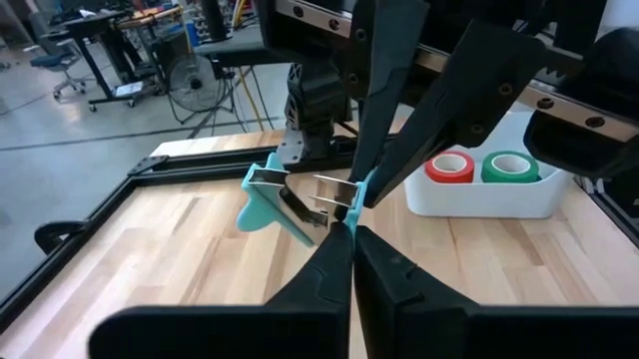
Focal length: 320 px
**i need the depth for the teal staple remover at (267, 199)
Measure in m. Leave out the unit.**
0.118

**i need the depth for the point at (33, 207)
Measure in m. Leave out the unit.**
2.253

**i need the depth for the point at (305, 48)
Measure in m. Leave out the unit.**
0.185

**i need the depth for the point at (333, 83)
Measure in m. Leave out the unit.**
0.478

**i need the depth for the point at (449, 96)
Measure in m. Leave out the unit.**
0.120

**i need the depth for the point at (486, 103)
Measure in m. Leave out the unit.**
0.134

